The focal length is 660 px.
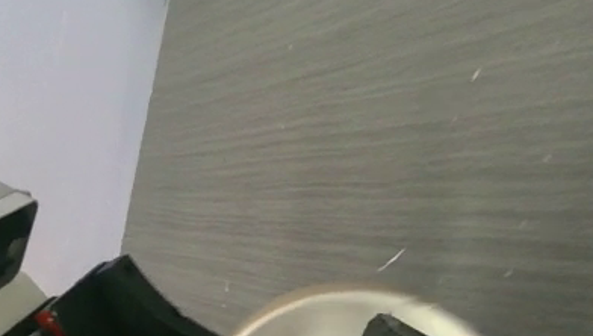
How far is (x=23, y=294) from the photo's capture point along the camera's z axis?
0.27 metres

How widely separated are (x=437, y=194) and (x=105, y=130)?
0.54 meters

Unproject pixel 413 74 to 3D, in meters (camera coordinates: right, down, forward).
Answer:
(0.074, -0.060, 0.462)

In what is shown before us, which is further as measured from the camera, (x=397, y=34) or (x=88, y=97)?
(x=88, y=97)

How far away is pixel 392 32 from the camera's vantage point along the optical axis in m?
0.49

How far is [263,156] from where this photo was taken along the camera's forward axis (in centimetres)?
57.2

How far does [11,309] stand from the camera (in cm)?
25.8

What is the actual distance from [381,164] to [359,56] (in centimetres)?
9.3

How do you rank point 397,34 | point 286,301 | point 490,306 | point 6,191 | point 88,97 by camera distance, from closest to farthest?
point 286,301 < point 6,191 < point 490,306 < point 397,34 < point 88,97

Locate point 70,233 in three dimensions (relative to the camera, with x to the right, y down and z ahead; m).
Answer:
(-0.288, 0.082, 0.800)

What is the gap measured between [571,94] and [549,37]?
38mm

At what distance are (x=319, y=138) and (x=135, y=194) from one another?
0.32 metres

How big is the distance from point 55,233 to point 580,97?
62.4cm

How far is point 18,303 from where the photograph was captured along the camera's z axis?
0.26m

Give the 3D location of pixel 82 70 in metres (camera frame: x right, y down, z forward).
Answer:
(-0.272, -0.125, 0.816)

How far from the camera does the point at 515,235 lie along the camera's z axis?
37.0cm

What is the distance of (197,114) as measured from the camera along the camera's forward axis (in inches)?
26.97

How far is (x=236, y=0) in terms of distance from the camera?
0.68 meters

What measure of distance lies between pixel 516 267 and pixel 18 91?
62.1 cm

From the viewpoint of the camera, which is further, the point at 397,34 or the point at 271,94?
the point at 271,94

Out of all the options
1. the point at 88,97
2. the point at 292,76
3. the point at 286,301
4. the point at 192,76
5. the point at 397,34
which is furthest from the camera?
the point at 88,97

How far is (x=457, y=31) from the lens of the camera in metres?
0.44

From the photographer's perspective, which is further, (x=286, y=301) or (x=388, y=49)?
(x=388, y=49)
